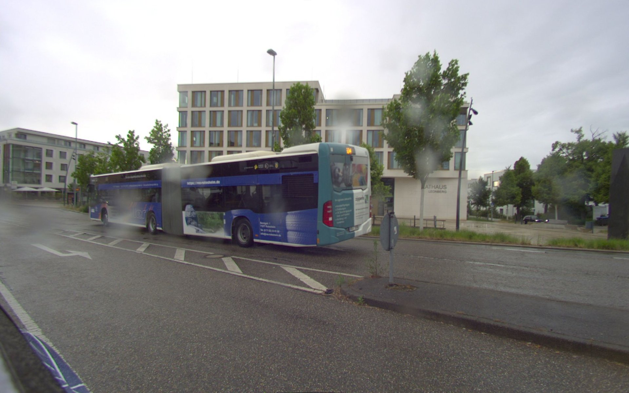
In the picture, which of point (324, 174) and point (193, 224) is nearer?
point (324, 174)

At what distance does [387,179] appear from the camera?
9.48 m

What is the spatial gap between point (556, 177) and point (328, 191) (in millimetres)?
34913

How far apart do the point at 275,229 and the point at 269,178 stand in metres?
1.46

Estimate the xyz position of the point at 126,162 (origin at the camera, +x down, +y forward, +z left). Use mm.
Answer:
(-2825, 28637, 16012)

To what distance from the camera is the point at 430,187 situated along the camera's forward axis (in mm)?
50152

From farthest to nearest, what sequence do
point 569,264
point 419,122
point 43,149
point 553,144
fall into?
1. point 43,149
2. point 553,144
3. point 419,122
4. point 569,264

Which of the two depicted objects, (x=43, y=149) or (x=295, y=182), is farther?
(x=43, y=149)

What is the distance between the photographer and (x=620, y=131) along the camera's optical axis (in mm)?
25796

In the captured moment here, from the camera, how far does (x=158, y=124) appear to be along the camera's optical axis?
25.8 m

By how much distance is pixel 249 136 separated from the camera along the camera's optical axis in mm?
53630

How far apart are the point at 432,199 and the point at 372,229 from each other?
147ft

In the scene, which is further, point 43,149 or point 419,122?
point 43,149

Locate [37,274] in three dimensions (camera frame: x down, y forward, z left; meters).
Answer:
(1.60, 6.80, 5.66)

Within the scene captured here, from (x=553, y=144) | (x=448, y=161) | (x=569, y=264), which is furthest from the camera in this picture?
(x=553, y=144)

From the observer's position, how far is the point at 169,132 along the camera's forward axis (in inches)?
1026

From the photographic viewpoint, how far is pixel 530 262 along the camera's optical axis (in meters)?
7.81

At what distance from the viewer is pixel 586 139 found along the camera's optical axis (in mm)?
51678

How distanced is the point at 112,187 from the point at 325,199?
13.7m

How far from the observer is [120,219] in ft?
53.8

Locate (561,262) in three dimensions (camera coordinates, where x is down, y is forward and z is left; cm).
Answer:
(158, 794, -610)

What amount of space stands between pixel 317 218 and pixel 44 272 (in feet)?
20.1

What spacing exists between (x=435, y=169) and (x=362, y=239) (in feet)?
28.5
